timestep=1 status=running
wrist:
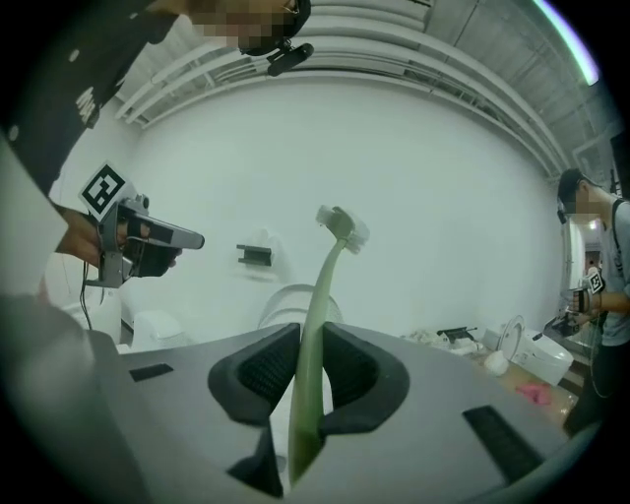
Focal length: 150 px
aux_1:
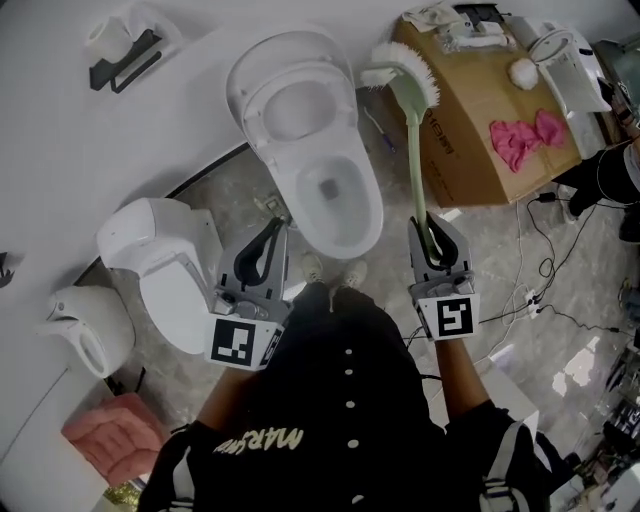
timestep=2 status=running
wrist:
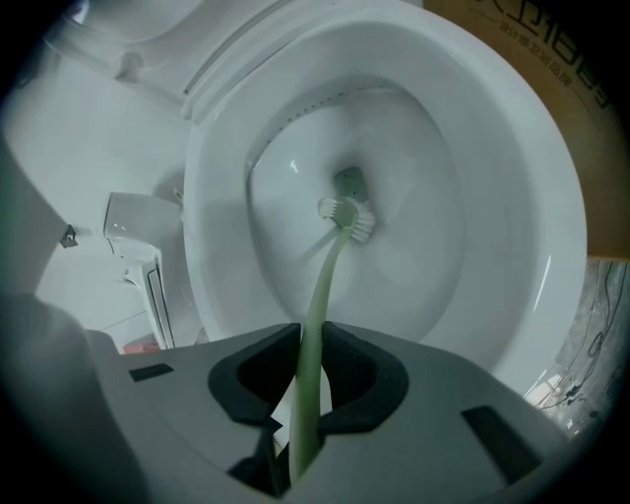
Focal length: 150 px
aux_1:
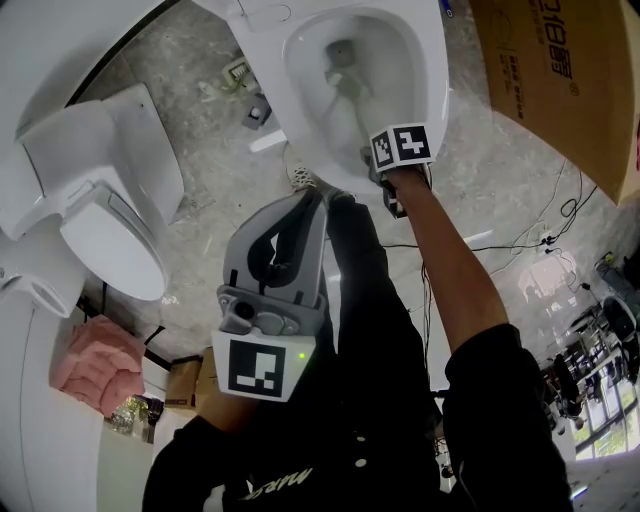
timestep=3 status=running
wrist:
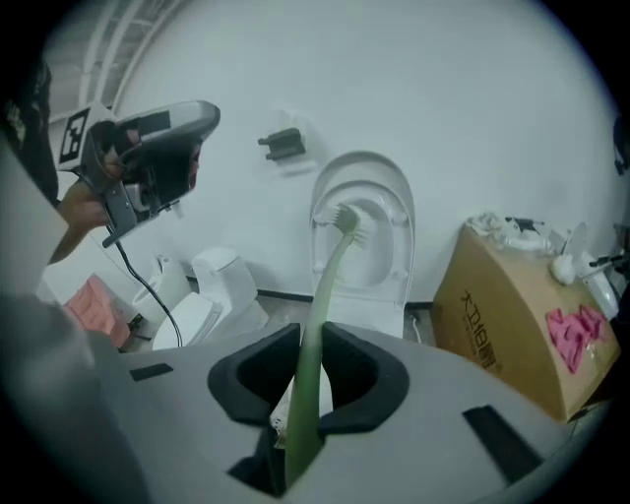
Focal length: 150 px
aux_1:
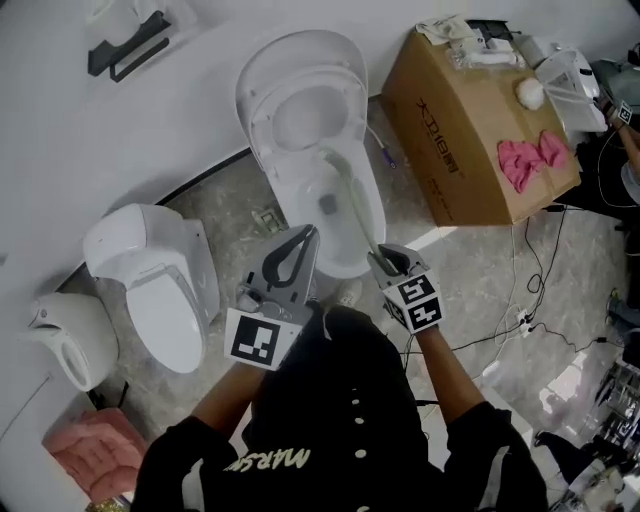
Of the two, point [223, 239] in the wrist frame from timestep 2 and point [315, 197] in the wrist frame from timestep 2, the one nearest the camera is point [223, 239] in the wrist frame from timestep 2.
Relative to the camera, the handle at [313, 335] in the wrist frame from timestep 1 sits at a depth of 10.0 centimeters.
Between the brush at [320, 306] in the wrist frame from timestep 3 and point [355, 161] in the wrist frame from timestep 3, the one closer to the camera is the brush at [320, 306] in the wrist frame from timestep 3.
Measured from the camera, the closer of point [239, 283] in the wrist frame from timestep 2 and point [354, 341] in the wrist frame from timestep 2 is point [354, 341] in the wrist frame from timestep 2.
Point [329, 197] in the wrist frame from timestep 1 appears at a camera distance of 76.0 centimeters.
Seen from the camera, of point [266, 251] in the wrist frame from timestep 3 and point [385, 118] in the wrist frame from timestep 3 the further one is point [266, 251] in the wrist frame from timestep 3.
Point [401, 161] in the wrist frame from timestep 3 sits 51.1 centimeters from the camera.
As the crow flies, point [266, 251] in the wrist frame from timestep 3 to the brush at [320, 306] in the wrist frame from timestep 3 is 91.8 centimeters.
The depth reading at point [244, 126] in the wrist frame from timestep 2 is 17.2 centimeters.
